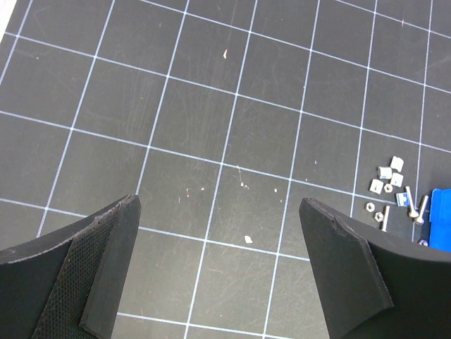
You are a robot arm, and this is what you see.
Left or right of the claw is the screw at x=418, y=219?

Right

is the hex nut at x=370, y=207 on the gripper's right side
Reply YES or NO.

YES

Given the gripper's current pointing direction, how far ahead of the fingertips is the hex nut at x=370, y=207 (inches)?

5.6 inches

